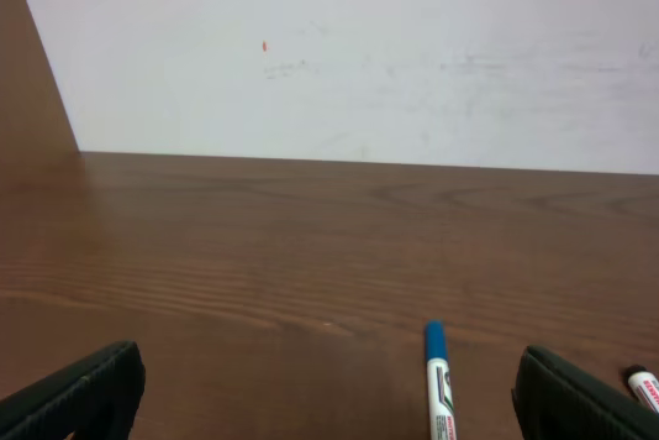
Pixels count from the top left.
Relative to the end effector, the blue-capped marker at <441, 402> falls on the right.
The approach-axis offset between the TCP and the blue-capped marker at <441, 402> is 10.4 cm.
